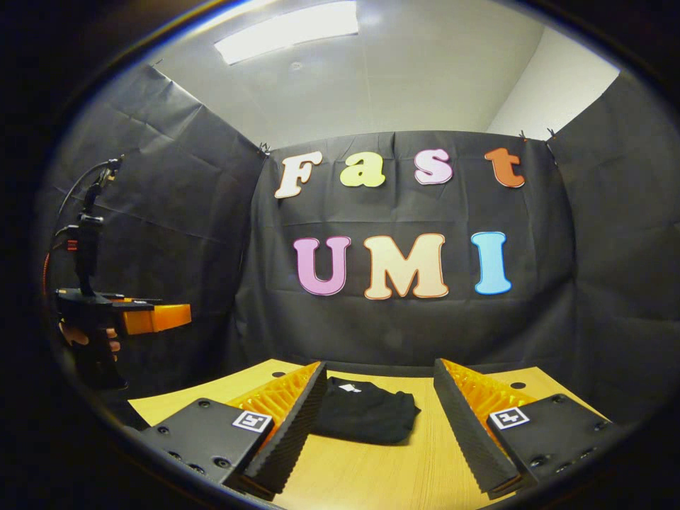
Q1. Give an estimate of the distance between the garment at column 361, row 418 and the point at column 462, row 263.
A1. 760mm

Q2. From where this photo was taken, how far away is the point at column 245, row 312?
A2. 1158mm

Q3. How far is the garment at column 361, row 418 from me, looking through this camera?
A3. 398mm

